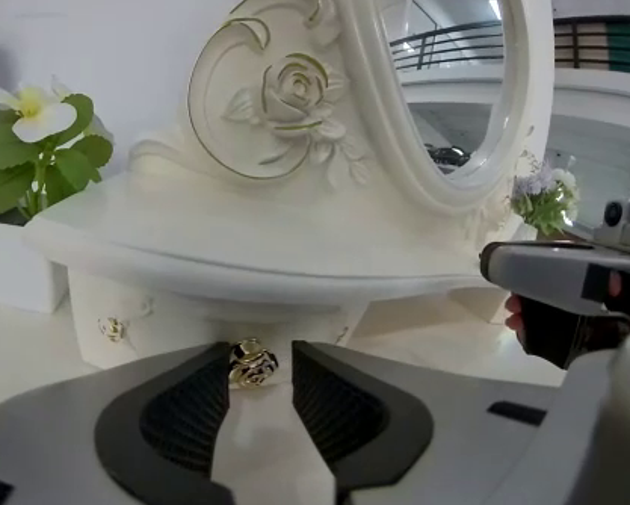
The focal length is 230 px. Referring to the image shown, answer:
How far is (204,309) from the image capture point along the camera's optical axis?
9.6 cm

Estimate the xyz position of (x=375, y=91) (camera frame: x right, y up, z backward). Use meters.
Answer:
(0.065, 0.152, -0.192)

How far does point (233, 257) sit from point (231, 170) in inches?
4.91

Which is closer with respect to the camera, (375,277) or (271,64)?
(375,277)

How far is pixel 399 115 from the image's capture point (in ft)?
0.706

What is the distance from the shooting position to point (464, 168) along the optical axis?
1.282 ft

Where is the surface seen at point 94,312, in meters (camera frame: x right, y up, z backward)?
(-0.100, -0.032, -0.075)

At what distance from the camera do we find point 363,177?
9.71 inches

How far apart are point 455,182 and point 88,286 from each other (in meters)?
0.434

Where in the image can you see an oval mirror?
(443, 38)

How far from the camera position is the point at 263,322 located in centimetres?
10.8

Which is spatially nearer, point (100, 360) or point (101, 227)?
point (101, 227)

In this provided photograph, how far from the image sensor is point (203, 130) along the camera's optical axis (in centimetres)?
14.4

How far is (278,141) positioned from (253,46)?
8.3cm

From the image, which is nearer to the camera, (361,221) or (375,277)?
(375,277)

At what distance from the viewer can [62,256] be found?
0.046 metres

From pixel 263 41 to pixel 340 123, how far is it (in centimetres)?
10.3

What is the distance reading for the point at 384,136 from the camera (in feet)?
0.731
